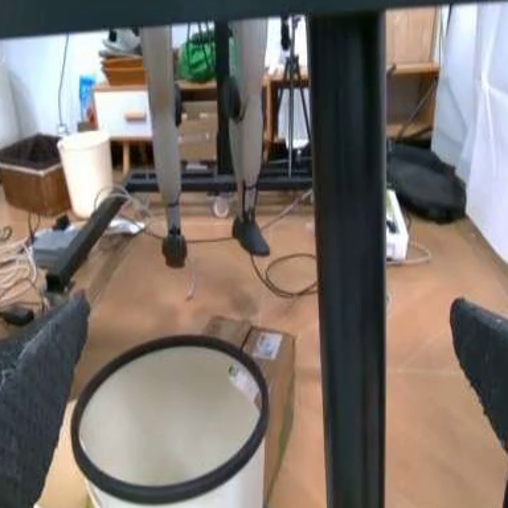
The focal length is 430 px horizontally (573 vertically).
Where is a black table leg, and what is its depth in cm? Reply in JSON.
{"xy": [347, 42], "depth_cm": 23.4}
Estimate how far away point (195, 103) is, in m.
2.261
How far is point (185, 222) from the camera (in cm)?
205.3
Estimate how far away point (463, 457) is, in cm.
98.3
